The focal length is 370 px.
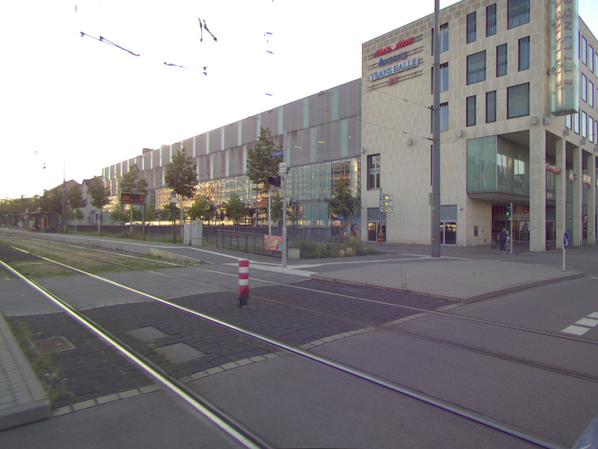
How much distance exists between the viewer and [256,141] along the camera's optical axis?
1812 centimetres

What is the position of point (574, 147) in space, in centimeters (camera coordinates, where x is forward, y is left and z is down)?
(3531, -2732, -733)

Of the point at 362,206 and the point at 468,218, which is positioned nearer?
the point at 468,218

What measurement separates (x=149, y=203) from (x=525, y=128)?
6588 centimetres

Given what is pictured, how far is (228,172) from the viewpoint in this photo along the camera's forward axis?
198 feet

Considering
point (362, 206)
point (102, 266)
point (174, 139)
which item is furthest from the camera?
point (174, 139)

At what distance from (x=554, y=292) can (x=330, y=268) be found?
236 inches

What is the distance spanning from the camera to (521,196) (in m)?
34.0

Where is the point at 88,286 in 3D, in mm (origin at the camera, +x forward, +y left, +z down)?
(8864, 4855, 1365)

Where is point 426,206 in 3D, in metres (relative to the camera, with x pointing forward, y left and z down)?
(34.23, -12.00, -1.62)

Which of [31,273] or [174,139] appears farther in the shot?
[174,139]

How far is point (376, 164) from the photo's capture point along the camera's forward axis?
3896 cm

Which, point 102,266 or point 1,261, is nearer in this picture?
point 102,266

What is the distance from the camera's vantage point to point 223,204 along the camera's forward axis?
2046 inches

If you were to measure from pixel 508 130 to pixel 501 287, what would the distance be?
26.2m

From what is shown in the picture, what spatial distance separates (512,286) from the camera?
818cm

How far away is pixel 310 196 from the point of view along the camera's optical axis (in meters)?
46.0

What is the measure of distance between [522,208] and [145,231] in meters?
39.8

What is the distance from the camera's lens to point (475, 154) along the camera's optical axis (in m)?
31.0

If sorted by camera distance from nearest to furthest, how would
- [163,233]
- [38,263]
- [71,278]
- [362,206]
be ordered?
1. [71,278]
2. [38,263]
3. [163,233]
4. [362,206]

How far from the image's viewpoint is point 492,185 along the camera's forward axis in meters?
29.9

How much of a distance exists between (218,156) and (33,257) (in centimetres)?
4823

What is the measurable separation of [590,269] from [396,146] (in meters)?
25.3
